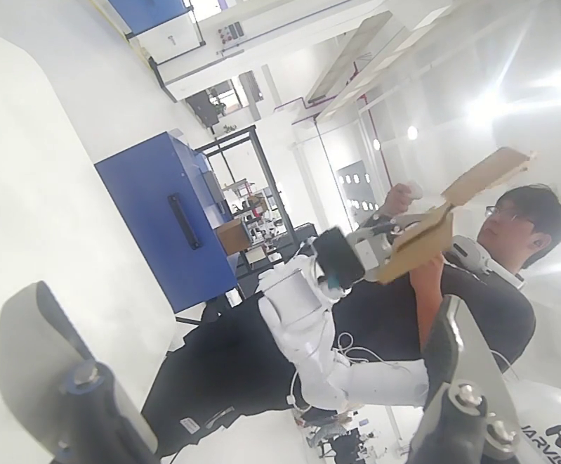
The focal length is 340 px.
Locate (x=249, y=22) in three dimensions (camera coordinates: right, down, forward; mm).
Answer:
(-497, -3327, 5808)

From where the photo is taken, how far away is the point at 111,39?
14.839ft

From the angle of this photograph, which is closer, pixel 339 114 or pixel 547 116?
pixel 547 116

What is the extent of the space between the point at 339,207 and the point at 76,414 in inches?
318.00

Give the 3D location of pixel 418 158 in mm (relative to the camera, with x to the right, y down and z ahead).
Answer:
(2679, -1417, 6756)

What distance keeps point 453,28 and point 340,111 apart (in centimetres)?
336.7

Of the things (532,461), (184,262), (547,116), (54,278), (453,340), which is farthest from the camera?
(547,116)

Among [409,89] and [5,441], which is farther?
[409,89]

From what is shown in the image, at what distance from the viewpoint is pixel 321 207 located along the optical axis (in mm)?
7989

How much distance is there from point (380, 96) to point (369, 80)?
0.420 meters

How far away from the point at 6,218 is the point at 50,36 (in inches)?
117.50

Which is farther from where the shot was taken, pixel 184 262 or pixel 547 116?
pixel 547 116

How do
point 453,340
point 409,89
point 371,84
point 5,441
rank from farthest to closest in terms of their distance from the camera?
point 371,84
point 409,89
point 5,441
point 453,340

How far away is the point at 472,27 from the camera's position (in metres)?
4.775

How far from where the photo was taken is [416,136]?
661.4 centimetres

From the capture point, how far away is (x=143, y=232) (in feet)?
2.605

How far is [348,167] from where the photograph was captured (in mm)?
8064

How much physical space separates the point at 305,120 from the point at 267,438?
6.777 meters

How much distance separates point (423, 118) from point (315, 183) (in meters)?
2.635

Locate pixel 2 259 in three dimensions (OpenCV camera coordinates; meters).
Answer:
(-0.301, 0.028, 0.351)

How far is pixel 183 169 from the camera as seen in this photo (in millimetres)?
818

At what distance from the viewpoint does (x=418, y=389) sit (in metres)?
0.611

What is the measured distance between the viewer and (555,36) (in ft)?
12.157
